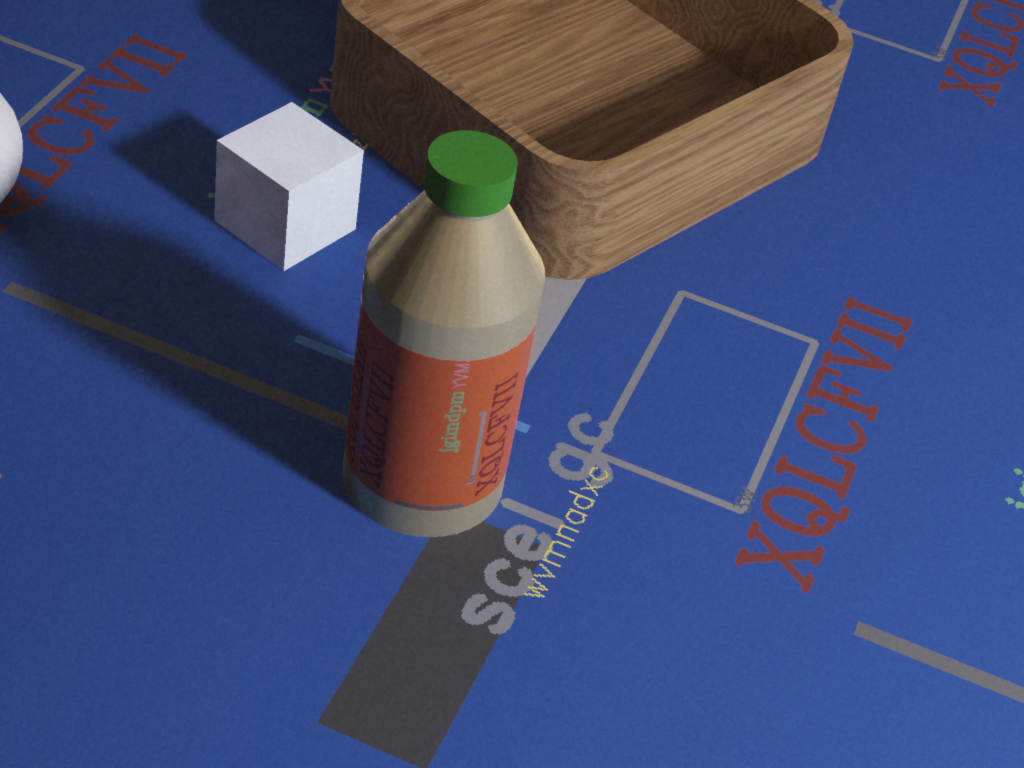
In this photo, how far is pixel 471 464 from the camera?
660 millimetres

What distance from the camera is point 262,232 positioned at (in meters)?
0.78

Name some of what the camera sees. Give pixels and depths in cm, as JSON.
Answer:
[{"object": "cube", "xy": [287, 185], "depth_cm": 75.1}]

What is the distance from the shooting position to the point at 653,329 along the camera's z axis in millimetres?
786

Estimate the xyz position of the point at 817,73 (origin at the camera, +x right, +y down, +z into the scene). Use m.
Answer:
(0.142, -0.145, 0.839)

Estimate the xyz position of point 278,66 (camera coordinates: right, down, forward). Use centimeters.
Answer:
(-11.5, -15.6, 88.6)

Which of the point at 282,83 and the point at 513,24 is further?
the point at 513,24

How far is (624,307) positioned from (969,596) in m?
0.20

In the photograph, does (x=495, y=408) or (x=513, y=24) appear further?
(x=513, y=24)

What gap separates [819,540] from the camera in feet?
2.33

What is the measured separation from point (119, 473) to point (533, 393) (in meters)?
0.17

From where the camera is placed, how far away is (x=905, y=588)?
0.70 m

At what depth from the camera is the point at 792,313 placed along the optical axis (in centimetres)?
80.7

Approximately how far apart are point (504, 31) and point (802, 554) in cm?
35.6

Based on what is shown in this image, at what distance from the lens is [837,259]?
0.84 meters

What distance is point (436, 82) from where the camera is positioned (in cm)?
79.2

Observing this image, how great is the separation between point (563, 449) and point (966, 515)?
0.17 metres

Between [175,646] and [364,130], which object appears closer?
[175,646]
